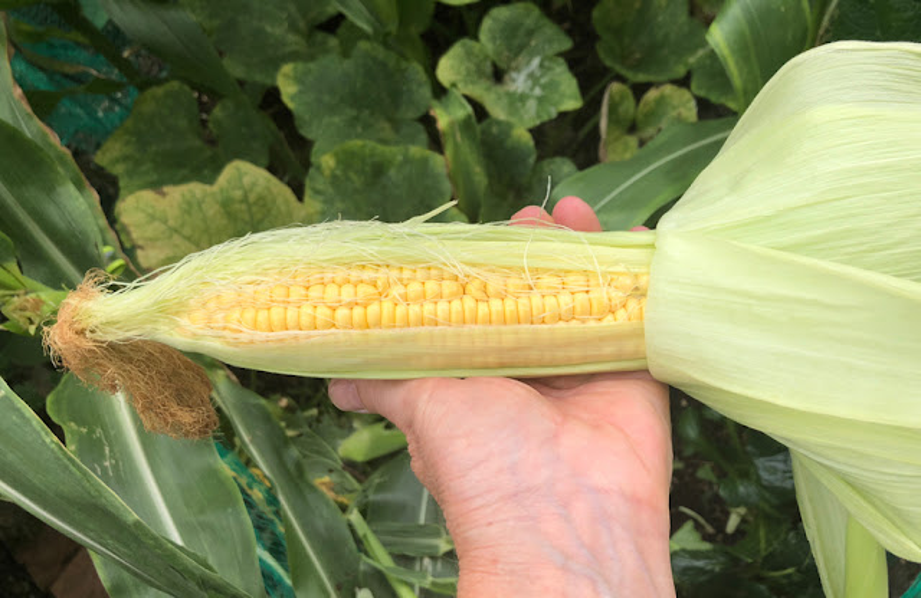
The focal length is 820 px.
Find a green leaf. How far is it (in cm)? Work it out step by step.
Pixel: (206, 213)
Edges: (125, 230), (292, 194)
Size in the image = sqrt((292 - 125)^2 + (230 - 194)^2) = 171 px
Actual size: about 8.2 cm
Depth = focal length * actual size / size in the image = 820 * 8.2 / 171 = 39.3 cm
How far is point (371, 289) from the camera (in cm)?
31.5
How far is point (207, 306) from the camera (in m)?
0.313
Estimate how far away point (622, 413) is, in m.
0.333
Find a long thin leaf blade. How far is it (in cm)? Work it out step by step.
Pixel: (648, 174)
Edges: (553, 199), (734, 122)
Size in the image = sqrt((734 - 553)^2 + (199 - 122)^2) = 197 px
Actual size: about 10.1 cm
Depth = focal length * actual size / size in the image = 820 * 10.1 / 197 = 42.0 cm
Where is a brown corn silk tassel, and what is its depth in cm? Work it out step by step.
Pixel: (134, 370)
Edges: (58, 316), (215, 427)
Size in the image = sqrt((215 - 58)^2 + (427 - 316)^2) = 192 px
Actual size: about 7.8 cm
Depth = focal length * actual size / size in the image = 820 * 7.8 / 192 = 33.3 cm
